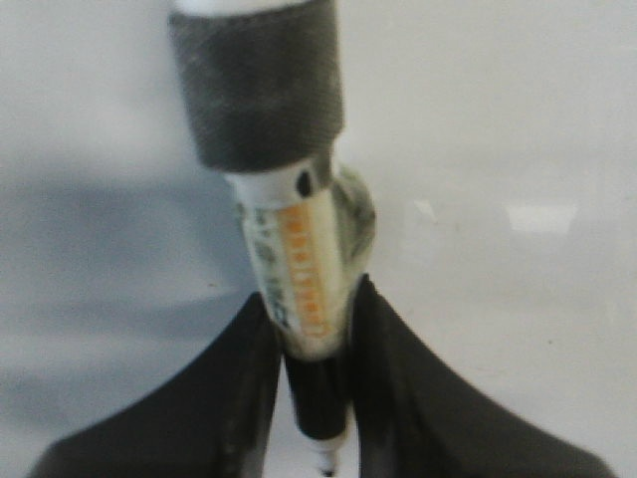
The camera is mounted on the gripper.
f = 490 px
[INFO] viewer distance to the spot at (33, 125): 4.0 inches
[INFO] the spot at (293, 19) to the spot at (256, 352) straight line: 2.2 inches
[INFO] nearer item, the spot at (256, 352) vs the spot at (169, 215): The spot at (256, 352)
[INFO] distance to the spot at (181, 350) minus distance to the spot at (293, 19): 3.1 inches
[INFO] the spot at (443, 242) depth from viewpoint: 4.6 inches
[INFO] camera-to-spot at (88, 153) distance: 4.1 inches
